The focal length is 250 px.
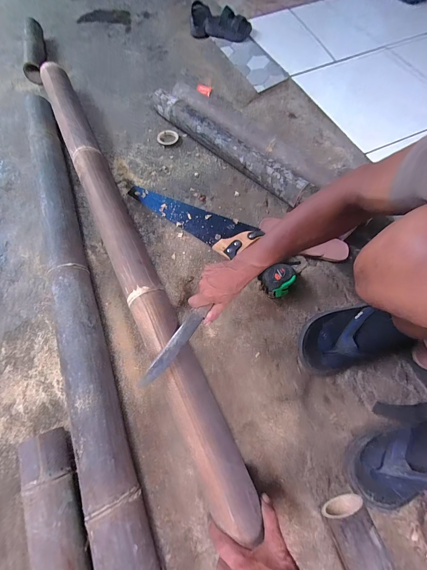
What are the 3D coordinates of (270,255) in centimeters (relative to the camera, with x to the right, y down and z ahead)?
(10.4, -5.4, 44.9)

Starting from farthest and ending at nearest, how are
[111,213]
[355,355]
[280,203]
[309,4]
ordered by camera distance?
[309,4], [280,203], [111,213], [355,355]

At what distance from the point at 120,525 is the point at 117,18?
165.5 centimetres

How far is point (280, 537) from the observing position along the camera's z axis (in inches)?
14.41

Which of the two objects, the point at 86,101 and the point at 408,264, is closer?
the point at 408,264

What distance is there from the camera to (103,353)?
1.661 ft

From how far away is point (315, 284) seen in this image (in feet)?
2.02

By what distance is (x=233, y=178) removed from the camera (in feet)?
2.45

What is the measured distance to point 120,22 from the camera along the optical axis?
3.419 feet

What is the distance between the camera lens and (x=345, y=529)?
1.265ft

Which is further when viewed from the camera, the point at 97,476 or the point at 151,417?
the point at 151,417

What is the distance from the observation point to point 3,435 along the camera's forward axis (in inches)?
19.69

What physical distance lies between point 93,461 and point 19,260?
0.53 metres

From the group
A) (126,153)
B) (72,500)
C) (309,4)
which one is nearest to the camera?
(72,500)

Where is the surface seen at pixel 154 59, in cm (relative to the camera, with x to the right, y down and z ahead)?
(-22.7, -85.9, 94.7)

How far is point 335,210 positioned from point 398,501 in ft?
1.71

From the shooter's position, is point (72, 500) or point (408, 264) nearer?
point (408, 264)

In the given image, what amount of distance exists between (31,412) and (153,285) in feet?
1.20

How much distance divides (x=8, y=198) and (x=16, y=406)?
1.893ft

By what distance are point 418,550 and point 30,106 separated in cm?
138.6

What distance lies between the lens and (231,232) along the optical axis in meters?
0.66

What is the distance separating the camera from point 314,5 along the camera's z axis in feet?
3.34

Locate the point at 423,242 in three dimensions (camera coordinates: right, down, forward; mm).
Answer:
(151, -30, 178)
